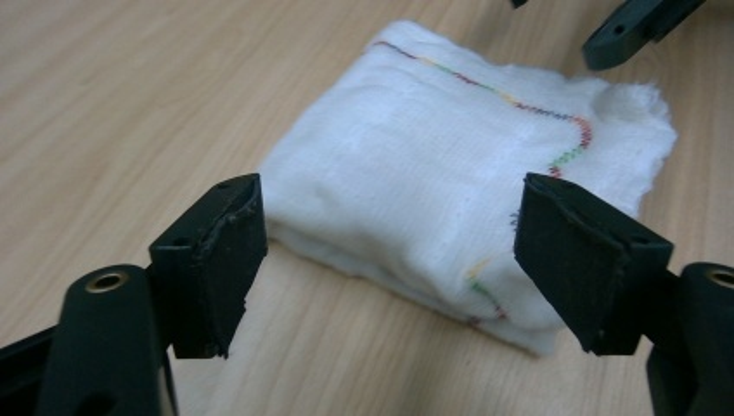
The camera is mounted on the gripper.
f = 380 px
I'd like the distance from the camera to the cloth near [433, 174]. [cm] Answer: 14.2 centimetres
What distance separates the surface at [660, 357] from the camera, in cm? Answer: 6.6 centimetres
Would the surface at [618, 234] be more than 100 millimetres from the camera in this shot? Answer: nope
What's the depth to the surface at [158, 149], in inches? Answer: 7.8 inches
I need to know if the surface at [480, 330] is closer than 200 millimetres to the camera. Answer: yep
